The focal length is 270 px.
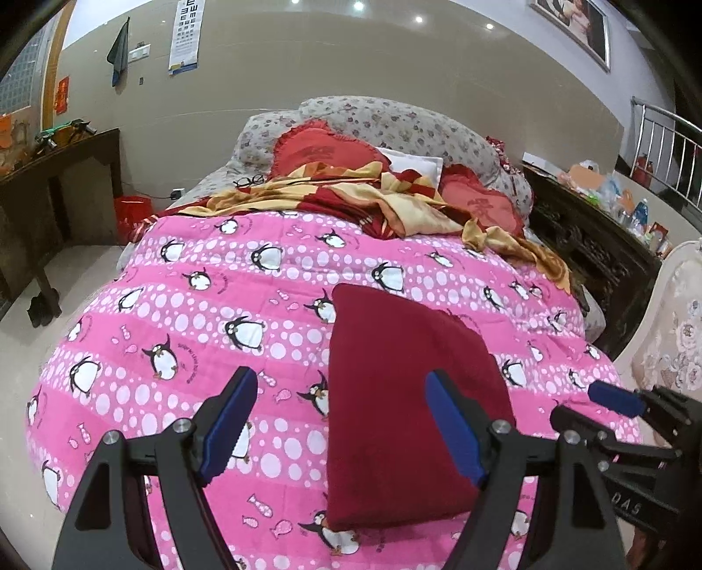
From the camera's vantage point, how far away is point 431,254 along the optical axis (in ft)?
1.471

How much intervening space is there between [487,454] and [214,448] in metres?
0.081

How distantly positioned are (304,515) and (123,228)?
1.814m

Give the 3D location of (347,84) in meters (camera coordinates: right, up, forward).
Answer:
(0.039, 1.014, 0.971)

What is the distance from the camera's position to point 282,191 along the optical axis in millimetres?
516

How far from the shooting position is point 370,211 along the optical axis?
0.497 metres

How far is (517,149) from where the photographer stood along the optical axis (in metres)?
1.112

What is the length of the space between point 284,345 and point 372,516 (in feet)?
0.724

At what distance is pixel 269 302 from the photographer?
0.366 meters

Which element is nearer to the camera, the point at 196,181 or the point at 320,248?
the point at 320,248

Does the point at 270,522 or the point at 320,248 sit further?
the point at 320,248

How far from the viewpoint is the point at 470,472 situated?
0.202 feet

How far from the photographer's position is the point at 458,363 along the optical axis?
26.3 cm

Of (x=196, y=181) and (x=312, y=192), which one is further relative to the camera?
(x=196, y=181)

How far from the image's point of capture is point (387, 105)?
33.57 inches

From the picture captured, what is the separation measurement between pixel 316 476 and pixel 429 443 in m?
0.108

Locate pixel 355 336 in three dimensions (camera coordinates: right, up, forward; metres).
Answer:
(0.016, -0.037, 0.266)

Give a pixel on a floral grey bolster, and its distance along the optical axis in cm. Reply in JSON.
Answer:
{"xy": [395, 123], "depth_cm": 86.5}
